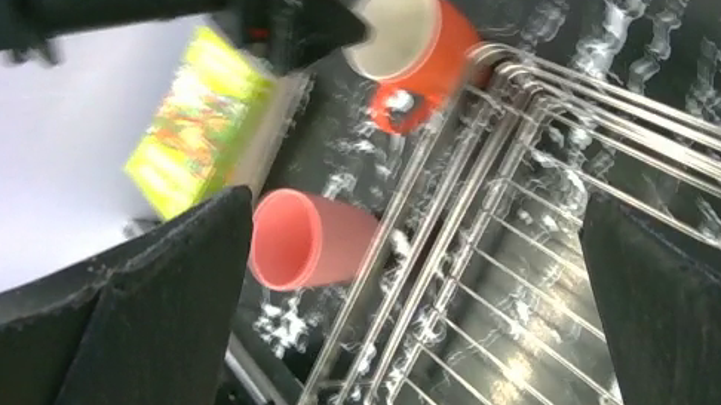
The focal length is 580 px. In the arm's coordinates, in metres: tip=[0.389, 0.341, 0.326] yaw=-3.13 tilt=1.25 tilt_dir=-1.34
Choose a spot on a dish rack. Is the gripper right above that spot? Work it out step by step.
Dish rack: pixel (466, 343)
Where the gripper would land: (673, 268)
Offset right in the image ≈ -0.166 m
Offset up in the image ≈ -0.050 m
Image right, in the arm's axes = (cos(yaw), sin(yaw)) = (cos(-3.13), sin(-3.13)) = (-1.000, -0.012)
Image up, in the arm's axes = (-sin(yaw), cos(yaw)) = (0.012, -1.000)
Move = offset right × image right + offset up × image up = -0.166 × (-1.000, -0.012) + (-0.050) × (0.012, -1.000) = (0.165, 0.052) m
Goal = tip + move = (0.389, 0.341) + (0.165, 0.052) = (0.554, 0.393) m
Distance to move = √(0.165² + 0.052²) = 0.173 m
Lined up (within 0.02 m)? 0.173 ≥ 0.02, so no
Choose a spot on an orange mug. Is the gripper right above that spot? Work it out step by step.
Orange mug: pixel (414, 52)
Where the gripper would land: (673, 268)
Offset right in the image ≈ -0.151 m
Offset up in the image ≈ 0.167 m
Image right, in the arm's axes = (cos(yaw), sin(yaw)) = (cos(-3.13), sin(-3.13)) = (-1.000, -0.012)
Image up, in the arm's axes = (-sin(yaw), cos(yaw)) = (0.012, -1.000)
Move = offset right × image right + offset up × image up = -0.151 × (-1.000, -0.012) + 0.167 × (0.012, -1.000) = (0.153, -0.165) m
Goal = tip + move = (0.389, 0.341) + (0.153, -0.165) = (0.542, 0.176) m
Distance to move = √(0.153² + (-0.165)²) = 0.225 m
Lined up (within 0.02 m)? 0.225 ≥ 0.02, so no
